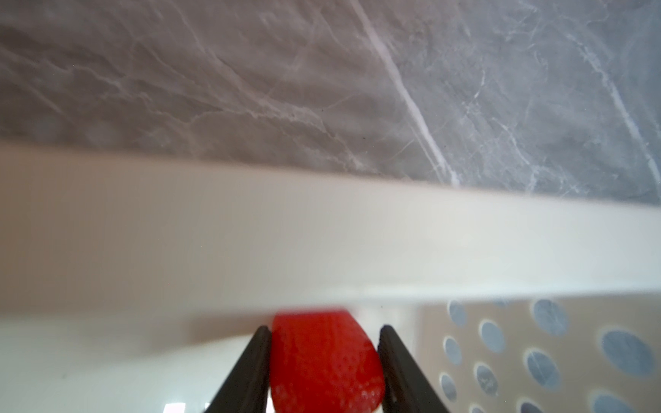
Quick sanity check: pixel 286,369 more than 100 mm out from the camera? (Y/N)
N

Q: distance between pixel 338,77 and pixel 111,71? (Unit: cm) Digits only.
7.7

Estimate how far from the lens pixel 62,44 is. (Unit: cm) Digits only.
7.6

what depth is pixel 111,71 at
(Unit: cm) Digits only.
8.0

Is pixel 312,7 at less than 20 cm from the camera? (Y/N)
Y

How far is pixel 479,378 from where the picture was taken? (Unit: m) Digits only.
0.100

